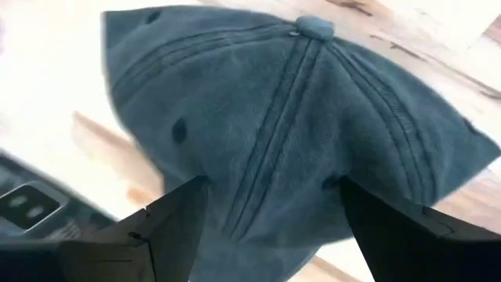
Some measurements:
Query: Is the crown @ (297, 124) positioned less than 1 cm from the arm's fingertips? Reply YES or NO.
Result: NO
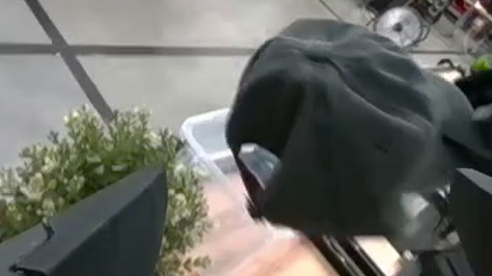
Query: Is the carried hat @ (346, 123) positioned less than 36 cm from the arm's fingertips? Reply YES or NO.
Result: YES
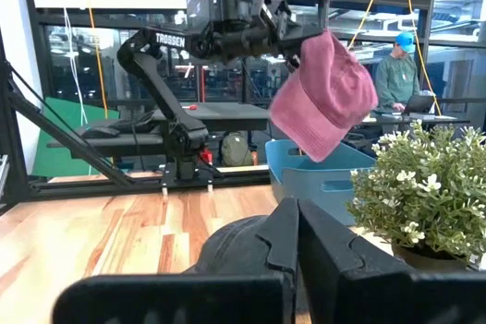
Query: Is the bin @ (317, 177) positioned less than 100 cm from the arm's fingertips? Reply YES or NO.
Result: YES
